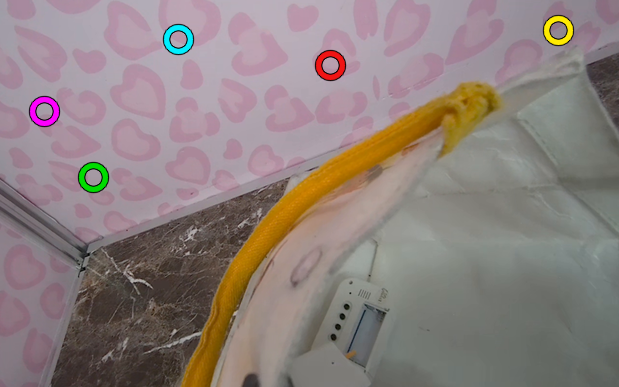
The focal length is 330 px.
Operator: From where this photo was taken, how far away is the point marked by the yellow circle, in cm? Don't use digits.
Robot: Forty-eight centimetres.
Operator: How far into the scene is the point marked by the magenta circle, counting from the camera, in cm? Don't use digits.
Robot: Forty-one centimetres.
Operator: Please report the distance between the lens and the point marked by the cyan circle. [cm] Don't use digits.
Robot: Thirty-nine centimetres.
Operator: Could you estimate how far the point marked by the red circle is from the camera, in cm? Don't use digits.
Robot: Forty-five centimetres.
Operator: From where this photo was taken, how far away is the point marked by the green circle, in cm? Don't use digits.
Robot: Forty-nine centimetres.
